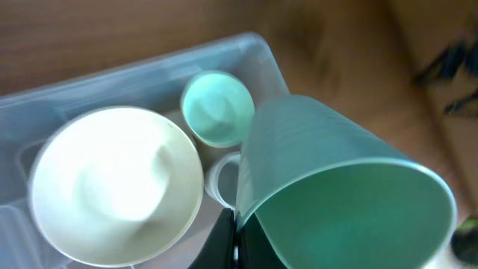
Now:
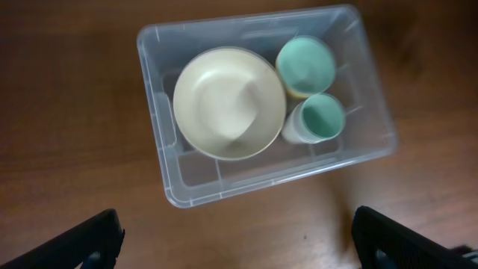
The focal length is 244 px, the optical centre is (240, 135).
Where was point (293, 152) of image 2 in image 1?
[224, 208]
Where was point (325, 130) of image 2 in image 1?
hidden
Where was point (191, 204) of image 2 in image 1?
out of view
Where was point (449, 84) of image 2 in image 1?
[365, 90]
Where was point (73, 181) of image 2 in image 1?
out of view
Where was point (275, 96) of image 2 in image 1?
[187, 156]
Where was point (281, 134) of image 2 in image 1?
[205, 193]
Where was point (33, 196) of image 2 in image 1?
out of view
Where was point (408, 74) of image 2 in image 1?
[328, 87]
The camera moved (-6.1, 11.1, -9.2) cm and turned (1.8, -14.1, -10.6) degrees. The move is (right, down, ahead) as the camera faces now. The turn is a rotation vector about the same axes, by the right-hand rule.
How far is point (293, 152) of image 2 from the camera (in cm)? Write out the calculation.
In image 1: (224, 208)
Lens distortion: small
With the camera's turn undone = (224, 208) rotated by (-1.8, 14.1, 10.6) degrees = (270, 218)
Disparity in y = 218 - 152 = 66 px
Pixels from centre = 218 - 135 = 83 px
Depth = (focal length * move down - pixels from centre * move ahead) / disparity = (244 * 11.1 - 83 * (-9.2)) / 66 = (2708.4 - (-763.6)) / 66 = 3472 / 66 = 52.6 cm
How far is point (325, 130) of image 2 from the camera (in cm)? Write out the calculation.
In image 1: hidden, so can't triangulate
Depth ~ 43.4 cm
